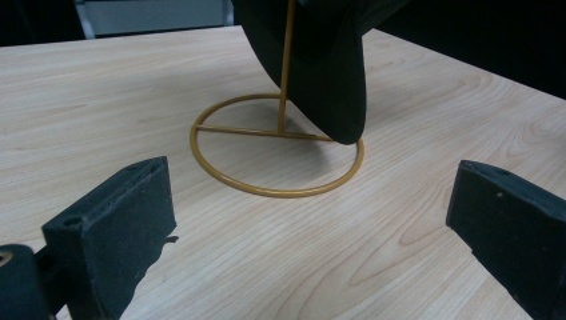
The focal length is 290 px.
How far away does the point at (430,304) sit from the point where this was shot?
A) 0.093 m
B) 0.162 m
B) 0.162 m
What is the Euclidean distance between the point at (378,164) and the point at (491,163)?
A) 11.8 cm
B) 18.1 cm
A) 11.8 cm
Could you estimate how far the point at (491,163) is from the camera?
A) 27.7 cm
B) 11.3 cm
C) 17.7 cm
A) 27.7 cm
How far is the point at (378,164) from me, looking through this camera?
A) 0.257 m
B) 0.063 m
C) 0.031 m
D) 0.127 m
A) 0.257 m
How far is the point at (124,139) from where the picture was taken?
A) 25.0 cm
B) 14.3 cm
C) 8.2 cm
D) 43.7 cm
A) 25.0 cm
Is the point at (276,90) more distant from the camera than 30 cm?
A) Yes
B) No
A) Yes
